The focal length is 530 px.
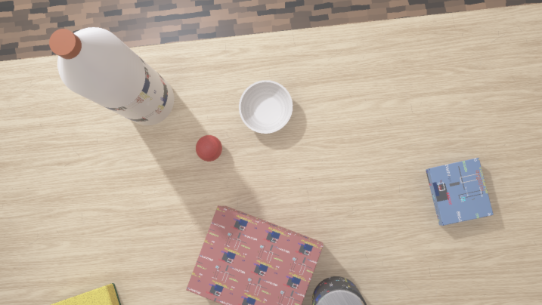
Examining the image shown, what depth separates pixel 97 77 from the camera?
2.105 ft

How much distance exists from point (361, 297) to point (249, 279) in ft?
0.540

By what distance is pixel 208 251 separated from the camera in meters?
0.786

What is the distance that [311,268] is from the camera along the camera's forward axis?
2.531 feet

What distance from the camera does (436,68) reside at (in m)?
0.867

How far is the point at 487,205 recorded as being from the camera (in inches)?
31.96

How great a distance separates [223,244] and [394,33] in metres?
0.441

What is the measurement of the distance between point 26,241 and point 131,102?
0.342m

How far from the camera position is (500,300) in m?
0.821

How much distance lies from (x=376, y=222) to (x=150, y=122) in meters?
0.401

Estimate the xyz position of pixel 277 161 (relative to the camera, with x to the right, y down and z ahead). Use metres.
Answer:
(0.010, 0.014, 0.871)

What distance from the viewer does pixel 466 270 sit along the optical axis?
2.723ft

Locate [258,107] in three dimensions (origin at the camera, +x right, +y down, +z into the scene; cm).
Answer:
(-2.0, -7.4, 87.9)

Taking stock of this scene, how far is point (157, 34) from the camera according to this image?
5.102 ft

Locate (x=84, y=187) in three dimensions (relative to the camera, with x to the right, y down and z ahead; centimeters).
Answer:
(-31.2, 5.9, 89.1)

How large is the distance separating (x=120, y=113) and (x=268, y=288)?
33.7cm

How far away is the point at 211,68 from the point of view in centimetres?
89.6
